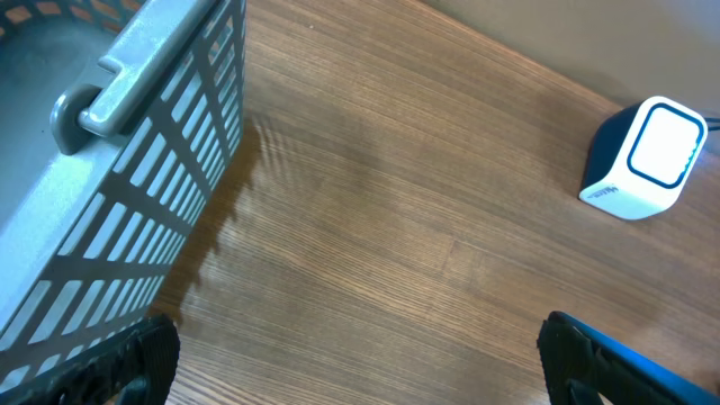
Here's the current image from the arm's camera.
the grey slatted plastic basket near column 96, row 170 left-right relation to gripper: left
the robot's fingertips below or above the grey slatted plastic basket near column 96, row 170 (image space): below
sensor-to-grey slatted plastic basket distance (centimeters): 10.8
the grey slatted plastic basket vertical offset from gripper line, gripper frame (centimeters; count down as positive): -3.4
